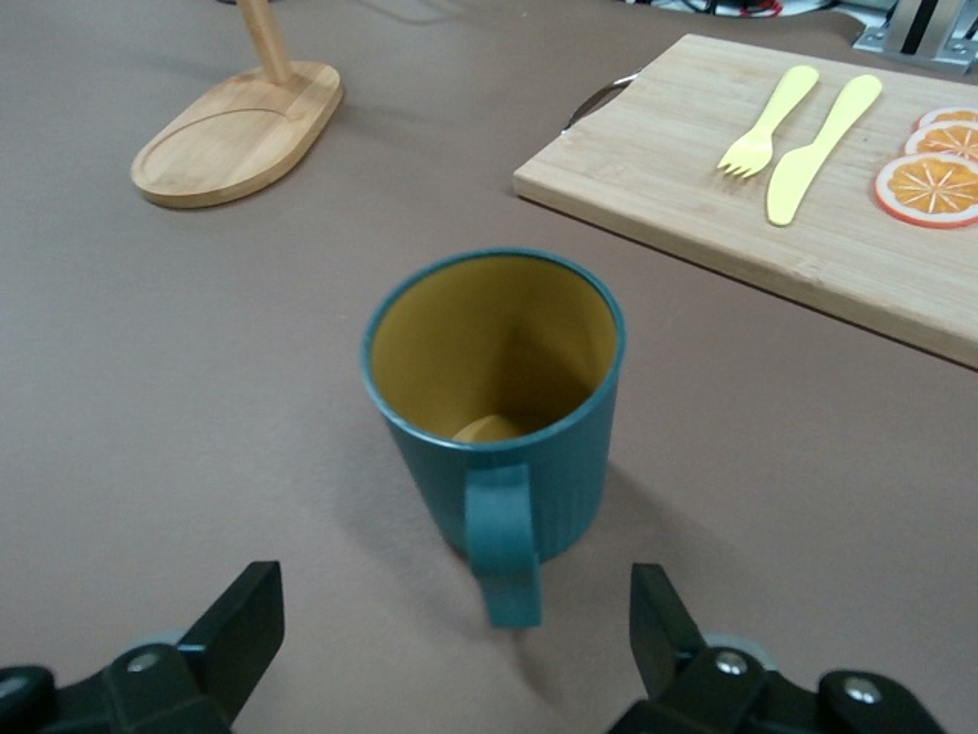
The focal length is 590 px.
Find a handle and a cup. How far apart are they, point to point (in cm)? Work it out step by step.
Handle: at (500, 546), depth ≈ 15.8 cm
Cup: at (494, 352), depth ≈ 24.2 cm
Gap in the image plane ≈ 5.5 cm
Depth gap = 24.2 - 15.8 = 8.4 cm
Straight-line distance = √(gap in the image plane² + depth gap²) = √(5.5² + 8.4²) = 10.0 cm
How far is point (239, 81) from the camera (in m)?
0.54
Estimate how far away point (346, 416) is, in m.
0.29
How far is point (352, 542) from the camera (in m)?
0.25
